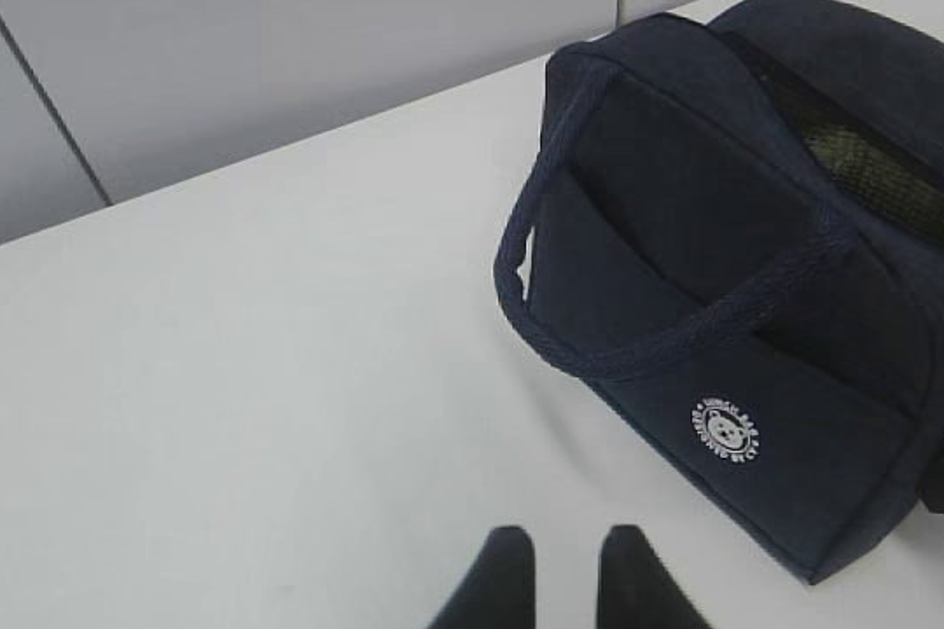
Prompt: What lateral offset do the fingertips have to make up to be aligned with the small white round logo?
Response: Should be 8cm to the right.

Prompt: From the tips of the fingers, how far forward along the approach axis is the small white round logo?
Response: About 24cm along the axis.

